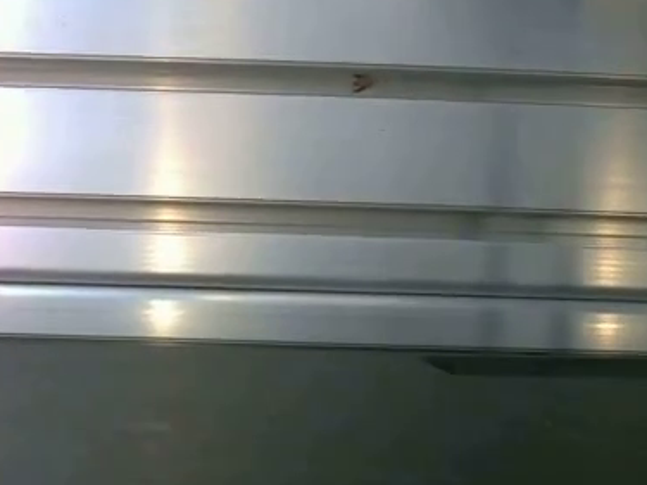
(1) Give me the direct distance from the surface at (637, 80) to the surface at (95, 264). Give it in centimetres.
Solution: 17.1 cm.
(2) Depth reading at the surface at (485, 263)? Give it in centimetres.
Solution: 20.9 cm.
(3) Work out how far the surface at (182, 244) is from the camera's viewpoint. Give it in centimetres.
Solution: 21.0 cm.
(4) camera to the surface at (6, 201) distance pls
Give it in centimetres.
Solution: 21.0 cm.
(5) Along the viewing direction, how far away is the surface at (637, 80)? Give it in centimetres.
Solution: 20.3 cm.
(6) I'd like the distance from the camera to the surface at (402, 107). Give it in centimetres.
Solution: 20.7 cm.
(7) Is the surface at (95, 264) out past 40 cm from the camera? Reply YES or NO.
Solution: NO.
